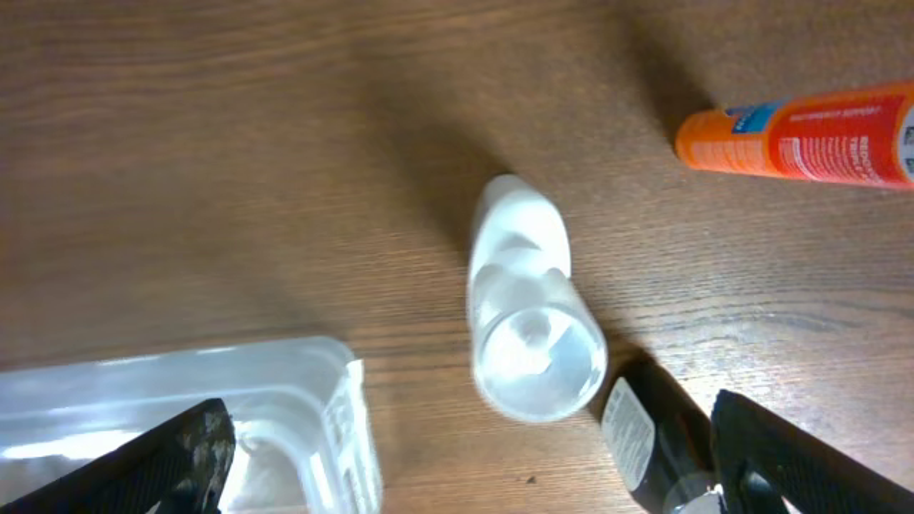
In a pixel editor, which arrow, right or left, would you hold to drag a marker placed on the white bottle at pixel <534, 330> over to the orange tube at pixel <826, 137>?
Right.
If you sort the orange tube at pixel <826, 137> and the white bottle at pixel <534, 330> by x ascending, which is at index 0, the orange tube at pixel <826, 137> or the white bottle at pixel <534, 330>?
The white bottle.
